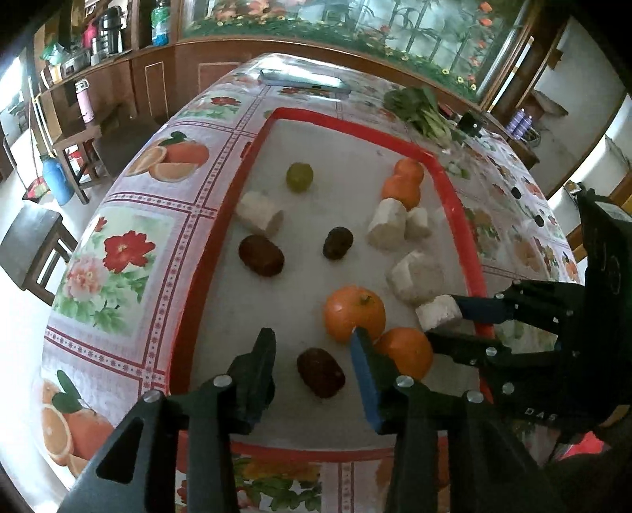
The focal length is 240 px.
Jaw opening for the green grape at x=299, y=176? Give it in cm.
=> I'd put it at 2.3 cm.
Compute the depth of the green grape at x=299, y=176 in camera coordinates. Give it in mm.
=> The green grape at x=299, y=176 sits about 186 mm away.
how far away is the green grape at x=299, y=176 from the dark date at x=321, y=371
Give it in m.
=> 0.146 m
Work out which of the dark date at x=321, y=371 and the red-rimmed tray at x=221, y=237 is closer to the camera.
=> The dark date is closer to the camera.
